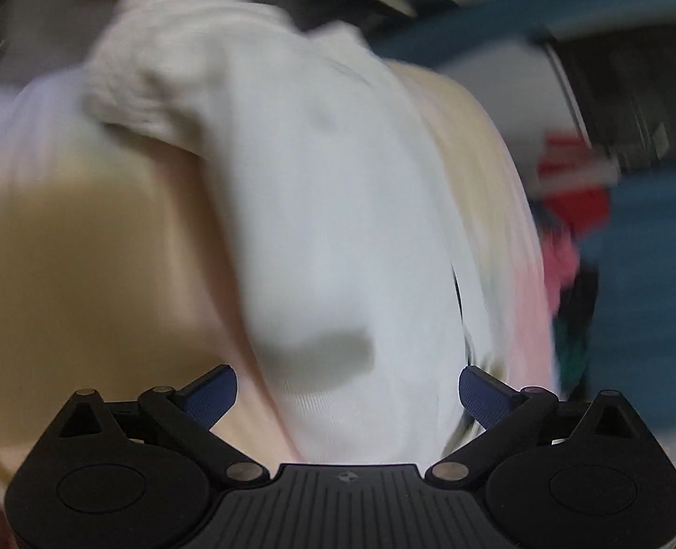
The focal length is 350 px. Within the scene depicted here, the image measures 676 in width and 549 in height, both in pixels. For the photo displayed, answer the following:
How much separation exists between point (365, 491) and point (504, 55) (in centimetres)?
189.1

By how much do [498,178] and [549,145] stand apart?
86.8cm

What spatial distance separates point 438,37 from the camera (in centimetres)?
140.8

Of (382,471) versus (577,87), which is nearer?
(382,471)

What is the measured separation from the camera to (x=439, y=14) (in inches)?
52.60

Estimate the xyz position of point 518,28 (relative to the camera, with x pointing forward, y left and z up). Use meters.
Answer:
(1.187, -0.825, 1.156)

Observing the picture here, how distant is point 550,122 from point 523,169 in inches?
17.38

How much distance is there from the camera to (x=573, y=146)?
106.4 cm

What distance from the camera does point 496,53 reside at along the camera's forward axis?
1362 millimetres

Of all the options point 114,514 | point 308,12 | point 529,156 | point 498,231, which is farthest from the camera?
point 529,156

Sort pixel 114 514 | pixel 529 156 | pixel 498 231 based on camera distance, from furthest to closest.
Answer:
1. pixel 529 156
2. pixel 498 231
3. pixel 114 514

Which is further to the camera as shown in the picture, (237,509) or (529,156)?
(529,156)

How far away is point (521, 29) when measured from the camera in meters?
1.180

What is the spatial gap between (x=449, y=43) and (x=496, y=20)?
0.911ft

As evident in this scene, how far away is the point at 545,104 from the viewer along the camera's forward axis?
1338mm

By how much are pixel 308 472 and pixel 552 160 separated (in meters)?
1.450

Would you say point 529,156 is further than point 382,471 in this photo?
Yes

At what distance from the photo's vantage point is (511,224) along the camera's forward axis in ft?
1.684

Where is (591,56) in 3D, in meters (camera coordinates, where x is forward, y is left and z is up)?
(1.141, -1.227, 1.089)

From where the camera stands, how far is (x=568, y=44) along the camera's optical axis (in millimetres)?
1185

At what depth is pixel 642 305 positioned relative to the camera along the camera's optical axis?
50.61 inches

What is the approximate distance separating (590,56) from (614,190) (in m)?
0.690

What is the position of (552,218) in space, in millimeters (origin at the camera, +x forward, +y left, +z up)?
(1272, -898, 242)
